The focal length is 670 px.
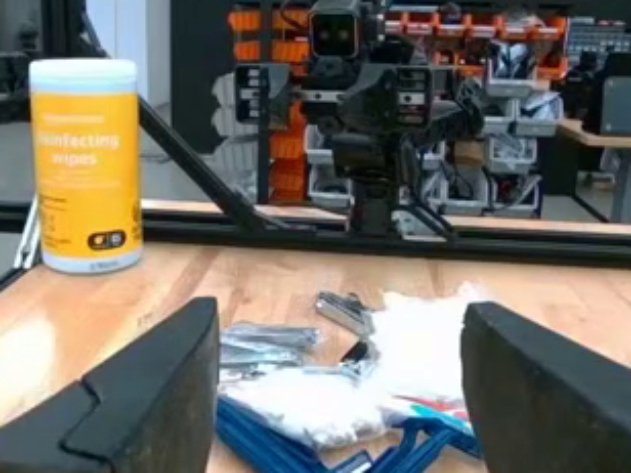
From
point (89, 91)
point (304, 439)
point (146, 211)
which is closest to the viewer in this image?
point (304, 439)

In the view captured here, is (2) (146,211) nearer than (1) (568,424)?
No

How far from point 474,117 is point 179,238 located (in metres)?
0.43

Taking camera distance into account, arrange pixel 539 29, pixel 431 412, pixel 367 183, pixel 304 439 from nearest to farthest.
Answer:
pixel 304 439 → pixel 431 412 → pixel 367 183 → pixel 539 29

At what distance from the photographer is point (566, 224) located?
882mm

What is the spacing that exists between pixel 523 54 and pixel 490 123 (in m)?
0.25

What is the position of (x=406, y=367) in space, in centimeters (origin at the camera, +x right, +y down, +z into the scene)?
(7.0, 10.2, 52.7)

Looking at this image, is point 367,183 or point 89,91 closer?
point 89,91

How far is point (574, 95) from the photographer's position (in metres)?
2.35

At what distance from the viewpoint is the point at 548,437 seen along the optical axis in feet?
0.26

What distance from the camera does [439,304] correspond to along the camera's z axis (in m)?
0.64

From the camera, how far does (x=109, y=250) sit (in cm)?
67.8

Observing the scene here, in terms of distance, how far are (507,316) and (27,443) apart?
6.7 centimetres

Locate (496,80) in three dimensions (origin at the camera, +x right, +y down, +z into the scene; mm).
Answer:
(606, -527, 2253)

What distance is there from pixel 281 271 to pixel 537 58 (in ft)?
6.12

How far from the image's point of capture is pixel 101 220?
667 millimetres

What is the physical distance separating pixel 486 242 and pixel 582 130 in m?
1.70

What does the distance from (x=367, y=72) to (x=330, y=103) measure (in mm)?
45

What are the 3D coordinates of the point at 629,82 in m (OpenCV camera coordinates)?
(1.017, -0.502, 2.194)

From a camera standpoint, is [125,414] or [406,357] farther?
[406,357]

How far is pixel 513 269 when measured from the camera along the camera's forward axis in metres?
0.75

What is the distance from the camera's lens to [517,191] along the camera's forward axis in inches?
94.65

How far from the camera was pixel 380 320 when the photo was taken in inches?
23.49
